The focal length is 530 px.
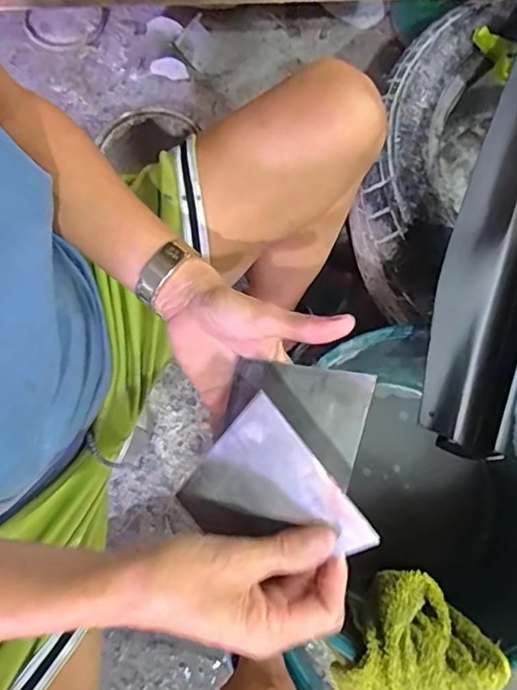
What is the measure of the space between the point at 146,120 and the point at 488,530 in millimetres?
713

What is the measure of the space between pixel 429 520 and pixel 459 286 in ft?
1.09

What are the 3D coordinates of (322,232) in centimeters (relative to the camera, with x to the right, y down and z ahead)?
(6.7, -11.7, 54.5)

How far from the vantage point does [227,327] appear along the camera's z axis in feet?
1.21

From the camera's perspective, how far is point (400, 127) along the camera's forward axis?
68.6cm

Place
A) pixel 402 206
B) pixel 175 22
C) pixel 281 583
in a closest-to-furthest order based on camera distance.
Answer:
pixel 281 583, pixel 402 206, pixel 175 22

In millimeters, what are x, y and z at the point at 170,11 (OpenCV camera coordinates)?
(-164, -624, 964)

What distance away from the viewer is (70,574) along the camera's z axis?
1.027 feet

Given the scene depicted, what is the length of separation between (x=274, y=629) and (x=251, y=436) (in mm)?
103

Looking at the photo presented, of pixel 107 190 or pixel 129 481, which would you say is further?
pixel 129 481

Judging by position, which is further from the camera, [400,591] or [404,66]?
[404,66]

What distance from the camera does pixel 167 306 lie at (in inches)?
15.61

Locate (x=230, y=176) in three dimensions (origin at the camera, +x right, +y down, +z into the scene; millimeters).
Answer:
(-25, -150, 464)

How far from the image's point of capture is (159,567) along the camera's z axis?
304mm

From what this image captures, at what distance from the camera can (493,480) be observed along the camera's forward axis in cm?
67.5

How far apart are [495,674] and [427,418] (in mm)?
210

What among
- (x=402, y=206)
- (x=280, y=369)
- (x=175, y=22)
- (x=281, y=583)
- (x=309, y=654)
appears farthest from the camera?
(x=175, y=22)

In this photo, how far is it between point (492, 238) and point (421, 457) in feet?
1.02

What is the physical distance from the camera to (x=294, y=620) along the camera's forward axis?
0.30m

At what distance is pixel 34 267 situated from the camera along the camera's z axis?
370 mm

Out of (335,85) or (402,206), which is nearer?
(335,85)

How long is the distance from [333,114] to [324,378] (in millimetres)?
239

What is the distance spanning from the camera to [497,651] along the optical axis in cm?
46.3
